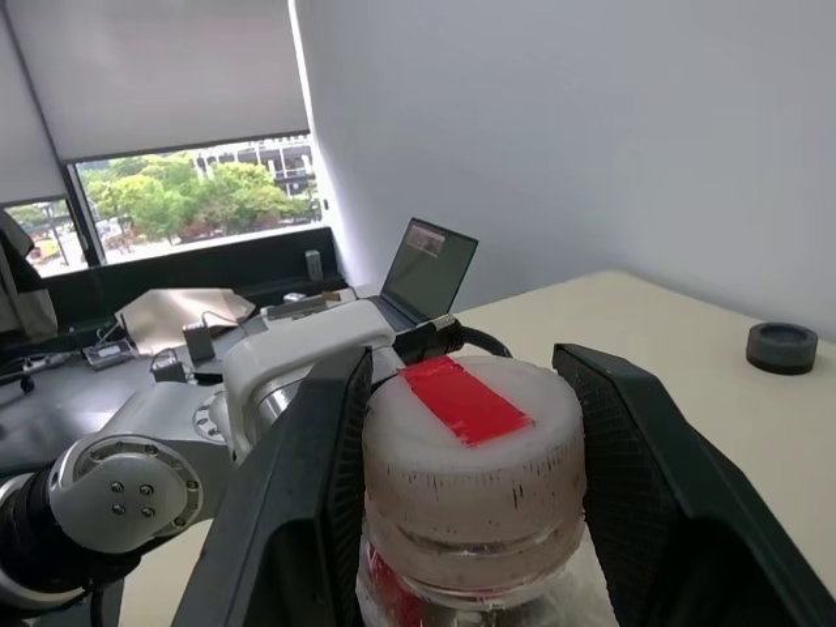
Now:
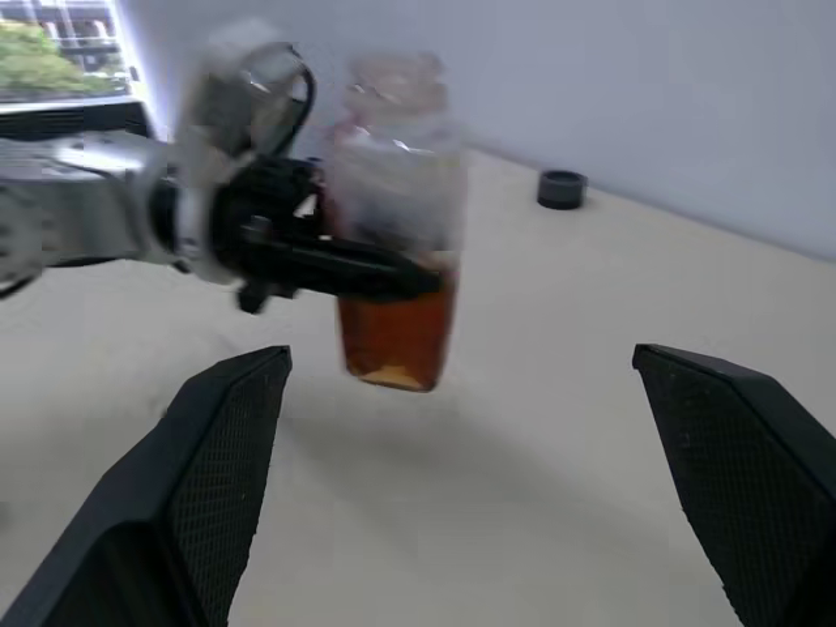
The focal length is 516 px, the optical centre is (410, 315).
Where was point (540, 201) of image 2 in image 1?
[754, 363]
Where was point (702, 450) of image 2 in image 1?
on the gripper
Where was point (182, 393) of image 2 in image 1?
on the gripper
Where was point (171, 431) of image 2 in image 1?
on the gripper
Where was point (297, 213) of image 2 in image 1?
hidden
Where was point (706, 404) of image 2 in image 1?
on the gripper
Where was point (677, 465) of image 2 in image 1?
on the gripper
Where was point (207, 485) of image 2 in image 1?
on the gripper
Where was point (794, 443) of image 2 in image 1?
on the gripper
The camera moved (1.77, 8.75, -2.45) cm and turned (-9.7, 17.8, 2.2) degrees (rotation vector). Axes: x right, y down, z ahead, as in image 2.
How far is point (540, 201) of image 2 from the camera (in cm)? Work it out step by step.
Same point in image 1: (754, 363)
Lens distortion: small
Corrected for the turn = (754, 363) rotated by (9.7, -17.8, -2.2) degrees = (557, 266)
Parallax in y = 266 - 201 = 65 px
Pixels from centre = 266 - 315 = -49 px
Depth = (focal length · move down - pixels from centre · move ahead) / parallax = (516 · 8.75 - (-49) · (-2.45)) / 65 = (4515 - 120.05) / 65 = 4394.95 / 65 = 67.6 cm
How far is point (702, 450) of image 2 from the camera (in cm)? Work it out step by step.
Same point in image 1: it moves with the camera, so can't triangulate
Depth by eye ≈ 8.0 cm
